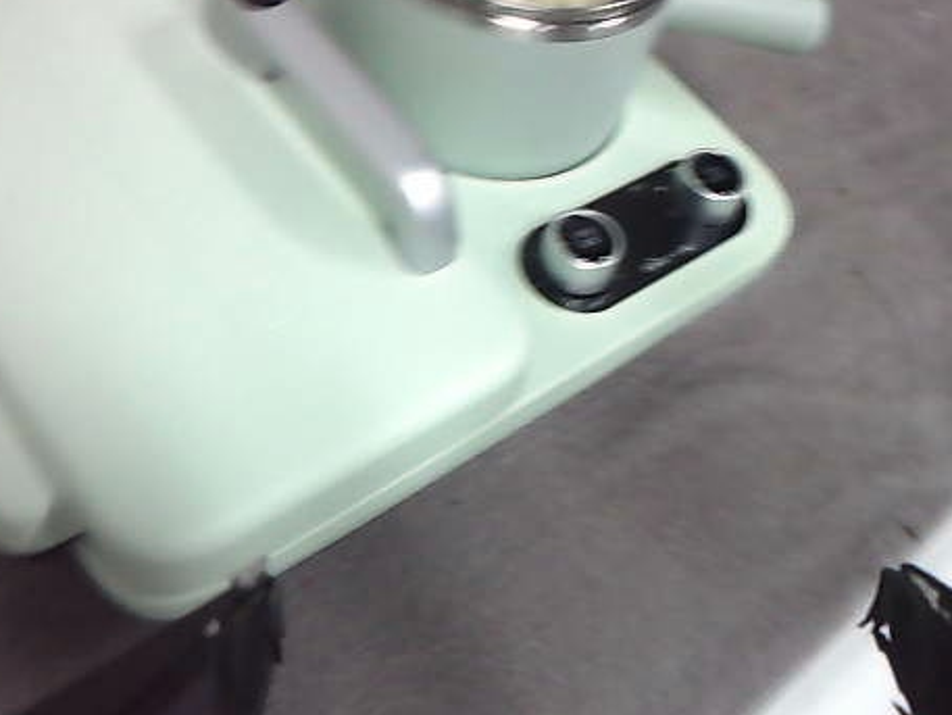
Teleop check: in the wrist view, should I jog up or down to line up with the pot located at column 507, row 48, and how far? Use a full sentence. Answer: In the end effector's frame, the pot located at column 507, row 48's up/down displacement from the approach line is 2.4 inches up.
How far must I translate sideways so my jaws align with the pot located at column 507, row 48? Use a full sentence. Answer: The horizontal offset in the image from the tool tip to the pot located at column 507, row 48 is 1.2 inches to the left.
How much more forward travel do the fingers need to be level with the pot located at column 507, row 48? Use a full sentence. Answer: The approach-axis offset between the TCP and the pot located at column 507, row 48 is 10.9 inches.
